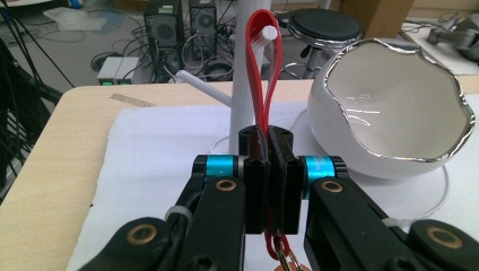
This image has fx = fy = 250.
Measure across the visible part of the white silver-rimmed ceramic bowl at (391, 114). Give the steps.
Physical size ≈ 12.3 cm
Edges: (327, 63), (447, 159)
Size in the image = √((447 − 327)² + (159 − 63)²) = 154 px
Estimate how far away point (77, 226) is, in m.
0.217
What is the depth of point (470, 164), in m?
0.284
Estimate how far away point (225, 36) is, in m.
1.819
